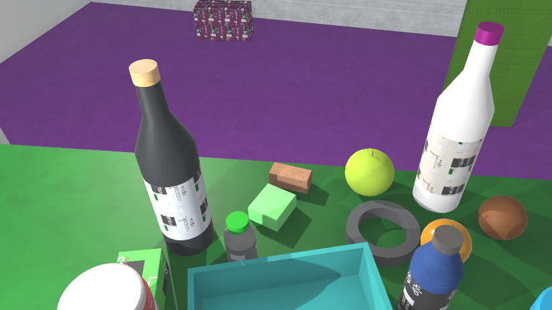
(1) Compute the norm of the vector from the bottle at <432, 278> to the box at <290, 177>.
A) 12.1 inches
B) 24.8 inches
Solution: A)
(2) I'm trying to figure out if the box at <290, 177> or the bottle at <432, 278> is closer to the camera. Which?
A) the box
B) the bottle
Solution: B)
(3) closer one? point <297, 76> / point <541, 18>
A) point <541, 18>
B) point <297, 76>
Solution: A)
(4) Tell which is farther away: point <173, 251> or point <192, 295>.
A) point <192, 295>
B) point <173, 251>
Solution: B)
